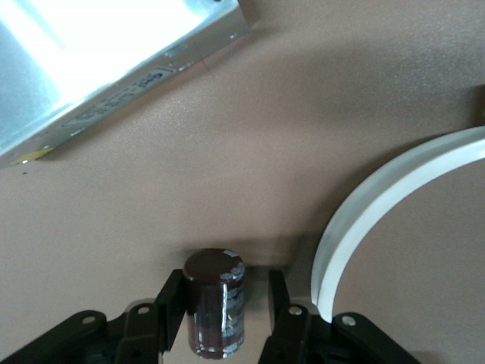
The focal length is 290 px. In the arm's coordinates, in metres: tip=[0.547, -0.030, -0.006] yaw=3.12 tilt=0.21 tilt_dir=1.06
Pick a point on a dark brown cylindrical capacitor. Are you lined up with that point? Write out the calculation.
Dark brown cylindrical capacitor: pixel (213, 271)
Going straight down, the gripper lands at: (226, 296)
Gap right in the image ≈ -0.003 m
Gap up in the image ≈ 0.027 m
Image right, in the arm's axes = (cos(yaw), sin(yaw)) = (cos(3.12), sin(3.12)) = (-1.000, 0.022)
Image up, in the arm's axes = (-sin(yaw), cos(yaw)) = (-0.022, -1.000)
Move = gap right × image right + gap up × image up = -0.003 × (-1.000, 0.022) + 0.027 × (-0.022, -1.000) = (0.002, -0.027) m
New position = tip + move = (0.547, -0.030) + (0.002, -0.027) = (0.549, -0.057) m
Length of the move = √(0.002² + (-0.027)²) = 0.027 m
Lined up (within 0.02 m)? 0.027 ≥ 0.02, so no
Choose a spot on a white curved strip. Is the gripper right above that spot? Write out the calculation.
White curved strip: pixel (443, 155)
Going straight down, the gripper lands at: (226, 296)
Gap right in the image ≈ 0.090 m
Gap up in the image ≈ 0.084 m
Image right, in the arm's axes = (cos(yaw), sin(yaw)) = (cos(3.12), sin(3.12)) = (-1.000, 0.022)
Image up, in the arm's axes = (-sin(yaw), cos(yaw)) = (-0.022, -1.000)
Move = gap right × image right + gap up × image up = 0.090 × (-1.000, 0.022) + 0.084 × (-0.022, -1.000) = (-0.092, -0.082) m
New position = tip + move = (0.547, -0.030) + (-0.092, -0.082) = (0.455, -0.112) m
Length of the move = √((-0.092)² + (-0.082)²) = 0.123 m
Lined up (within 0.02 m)? 0.123 ≥ 0.02, so no
